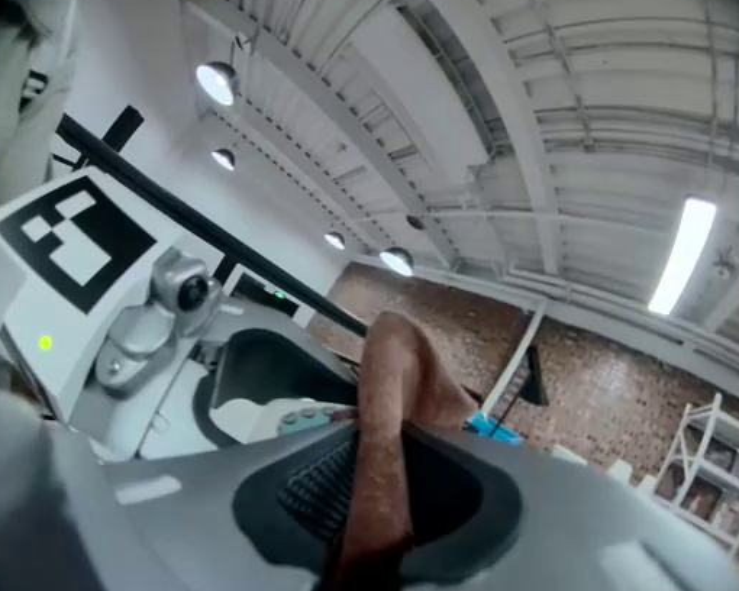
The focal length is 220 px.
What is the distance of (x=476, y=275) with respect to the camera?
357.6 cm

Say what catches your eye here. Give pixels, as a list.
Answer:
- cloth [386, 433]

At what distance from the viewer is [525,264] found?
2.679 m

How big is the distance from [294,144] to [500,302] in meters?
4.608

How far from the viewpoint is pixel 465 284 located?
142.40 inches

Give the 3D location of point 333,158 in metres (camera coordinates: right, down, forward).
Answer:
(-0.638, -2.415, 3.553)

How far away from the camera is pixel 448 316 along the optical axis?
11.764 feet

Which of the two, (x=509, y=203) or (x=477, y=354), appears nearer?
(x=509, y=203)

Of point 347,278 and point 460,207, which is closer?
point 460,207

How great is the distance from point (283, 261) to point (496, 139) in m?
5.044

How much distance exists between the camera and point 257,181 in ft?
14.977

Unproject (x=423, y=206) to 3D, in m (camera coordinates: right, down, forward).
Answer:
(0.830, -1.399, 3.246)

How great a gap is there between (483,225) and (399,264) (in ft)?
4.038

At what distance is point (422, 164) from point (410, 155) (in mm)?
183

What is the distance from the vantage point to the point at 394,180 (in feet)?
9.531

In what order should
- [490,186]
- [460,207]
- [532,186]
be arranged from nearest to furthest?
[532,186]
[490,186]
[460,207]

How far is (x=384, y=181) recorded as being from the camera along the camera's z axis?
113.02 inches

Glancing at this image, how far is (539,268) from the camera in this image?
248.8cm
